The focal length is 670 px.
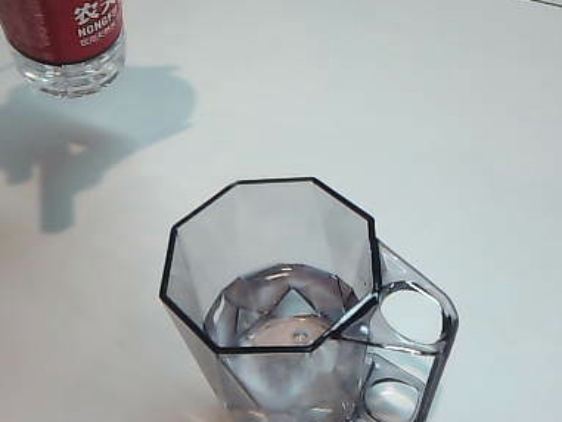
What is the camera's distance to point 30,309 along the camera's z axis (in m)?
0.358

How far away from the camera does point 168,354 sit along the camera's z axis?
1.089 feet

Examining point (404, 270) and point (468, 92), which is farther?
point (468, 92)

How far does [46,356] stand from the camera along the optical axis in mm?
338

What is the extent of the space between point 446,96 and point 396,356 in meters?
0.203

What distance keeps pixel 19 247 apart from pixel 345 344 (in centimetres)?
23.8

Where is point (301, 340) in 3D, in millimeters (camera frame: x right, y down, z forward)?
(10, 62, 322)

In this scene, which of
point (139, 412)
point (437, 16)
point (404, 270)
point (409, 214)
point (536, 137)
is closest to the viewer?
point (404, 270)

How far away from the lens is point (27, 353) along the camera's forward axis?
0.340 meters

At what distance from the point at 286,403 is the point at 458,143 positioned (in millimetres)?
218

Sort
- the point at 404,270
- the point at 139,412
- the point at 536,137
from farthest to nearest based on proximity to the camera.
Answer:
the point at 536,137 → the point at 139,412 → the point at 404,270

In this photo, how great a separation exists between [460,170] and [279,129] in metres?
0.116

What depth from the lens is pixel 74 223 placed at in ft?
1.299

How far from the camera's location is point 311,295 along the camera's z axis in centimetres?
30.6

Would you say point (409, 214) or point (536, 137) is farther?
point (536, 137)

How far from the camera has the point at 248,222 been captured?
268 mm

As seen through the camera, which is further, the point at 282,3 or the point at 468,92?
the point at 282,3

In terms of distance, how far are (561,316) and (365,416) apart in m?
0.112

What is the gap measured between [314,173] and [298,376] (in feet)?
0.616

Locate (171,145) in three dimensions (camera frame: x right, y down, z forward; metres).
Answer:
(-0.071, -0.042, 0.432)

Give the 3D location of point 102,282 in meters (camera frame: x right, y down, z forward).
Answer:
(-0.098, 0.039, 0.365)

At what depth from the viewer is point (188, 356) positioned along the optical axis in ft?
1.084

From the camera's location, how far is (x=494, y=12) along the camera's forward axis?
48.8 cm
